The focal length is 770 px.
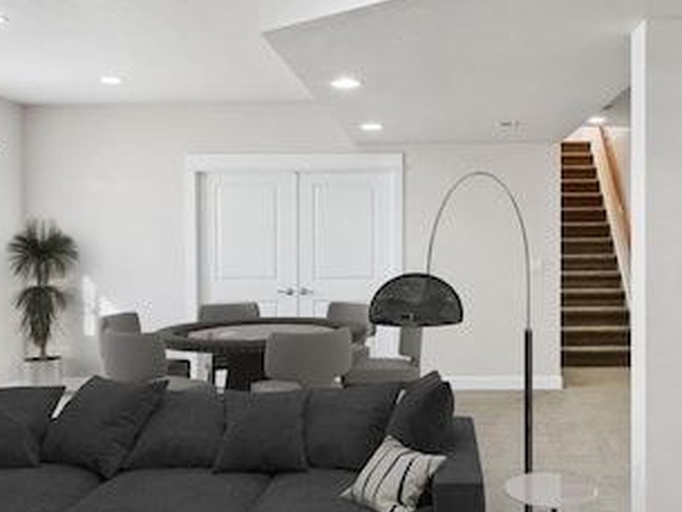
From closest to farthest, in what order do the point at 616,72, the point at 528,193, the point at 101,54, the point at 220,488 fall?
the point at 220,488, the point at 616,72, the point at 101,54, the point at 528,193

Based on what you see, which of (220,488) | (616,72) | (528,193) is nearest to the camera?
(220,488)

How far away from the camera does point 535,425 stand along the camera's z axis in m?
5.86

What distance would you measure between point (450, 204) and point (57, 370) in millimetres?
4092

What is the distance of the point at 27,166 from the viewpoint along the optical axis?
26.5 feet

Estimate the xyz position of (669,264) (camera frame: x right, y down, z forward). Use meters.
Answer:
(1.48, 0.04, 3.29)

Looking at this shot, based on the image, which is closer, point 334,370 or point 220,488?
point 220,488

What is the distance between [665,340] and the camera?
3294 mm

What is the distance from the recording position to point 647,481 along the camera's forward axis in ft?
10.8

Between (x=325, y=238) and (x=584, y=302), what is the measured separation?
11.1 feet

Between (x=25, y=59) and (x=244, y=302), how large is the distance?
2.67 metres

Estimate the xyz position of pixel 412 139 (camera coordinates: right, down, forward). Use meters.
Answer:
(0.71, -1.12, 7.35)

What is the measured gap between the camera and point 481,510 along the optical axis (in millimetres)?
2921

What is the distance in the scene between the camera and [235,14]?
4.71 meters

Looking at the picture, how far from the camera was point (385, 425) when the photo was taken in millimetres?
3612

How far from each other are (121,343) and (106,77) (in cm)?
253

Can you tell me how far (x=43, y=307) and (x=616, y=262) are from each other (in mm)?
6403

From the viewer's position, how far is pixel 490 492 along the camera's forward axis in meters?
4.32

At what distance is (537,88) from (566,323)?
178 inches

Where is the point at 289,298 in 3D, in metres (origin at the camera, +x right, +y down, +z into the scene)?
(-0.48, 0.42, 7.76)

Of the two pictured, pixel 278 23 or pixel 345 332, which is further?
pixel 345 332

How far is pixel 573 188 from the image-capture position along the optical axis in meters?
10.3

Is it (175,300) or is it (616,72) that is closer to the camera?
(616,72)
